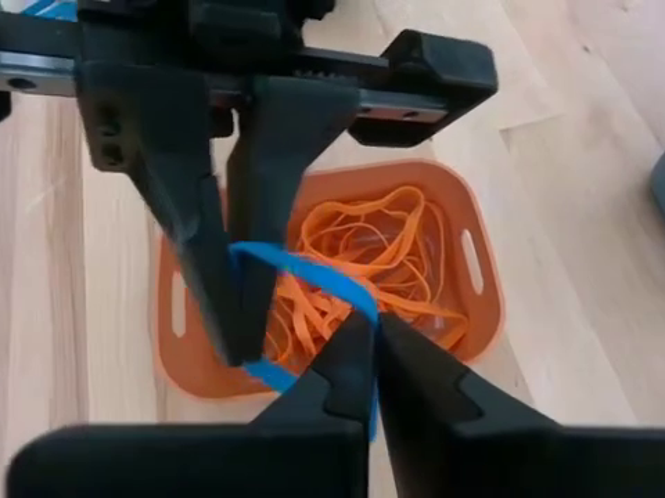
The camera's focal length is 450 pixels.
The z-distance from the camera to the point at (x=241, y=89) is 5.0 inches.
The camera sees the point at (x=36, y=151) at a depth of 12.6 inches.
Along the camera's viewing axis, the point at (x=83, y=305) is 10.7 inches out.
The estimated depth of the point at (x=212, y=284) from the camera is 4.7 inches.
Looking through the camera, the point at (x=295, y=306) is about 9.0 inches away.
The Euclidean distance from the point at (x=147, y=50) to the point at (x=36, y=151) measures 10.5 inches.
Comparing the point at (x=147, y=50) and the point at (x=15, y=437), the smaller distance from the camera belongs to the point at (x=147, y=50).
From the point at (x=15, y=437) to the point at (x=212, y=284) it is 8.3 inches.
